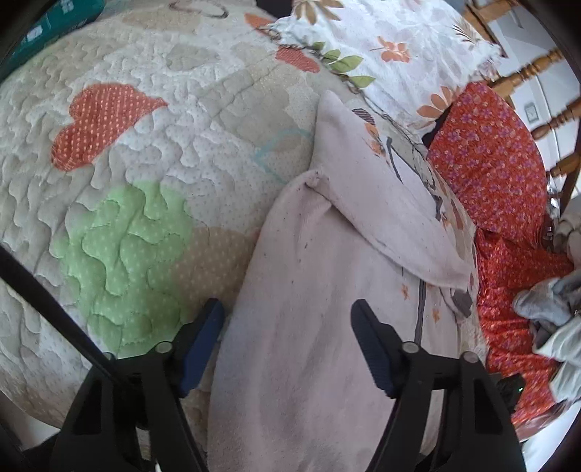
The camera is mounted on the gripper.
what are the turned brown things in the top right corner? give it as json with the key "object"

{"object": "wooden spindles"}

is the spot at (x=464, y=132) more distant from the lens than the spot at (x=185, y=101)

Yep.

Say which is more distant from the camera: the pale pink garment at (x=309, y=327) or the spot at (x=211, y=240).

the pale pink garment at (x=309, y=327)

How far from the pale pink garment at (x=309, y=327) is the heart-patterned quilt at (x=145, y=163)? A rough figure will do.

Close to 0.15 meters.

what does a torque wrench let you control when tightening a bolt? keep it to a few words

how tight the bolt gets

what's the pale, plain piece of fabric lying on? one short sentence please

it's lying on a quilted bed cover.

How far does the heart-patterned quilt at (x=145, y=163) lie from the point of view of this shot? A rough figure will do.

Close to 0.11 meters.

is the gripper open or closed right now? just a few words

it's open

